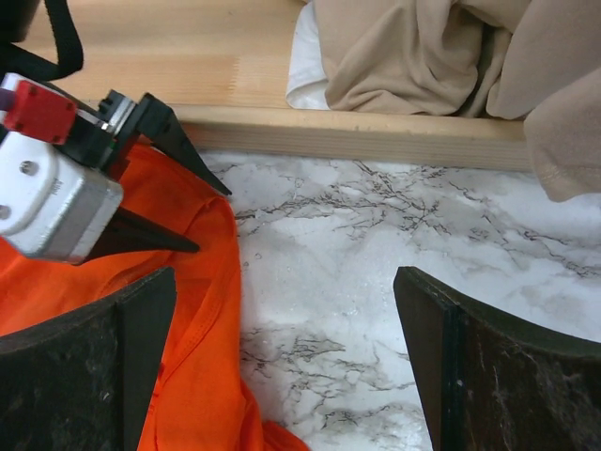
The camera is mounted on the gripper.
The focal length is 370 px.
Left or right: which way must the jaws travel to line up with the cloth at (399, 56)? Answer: Right, judging by the image.
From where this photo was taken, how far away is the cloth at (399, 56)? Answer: It's 26.8 centimetres away.
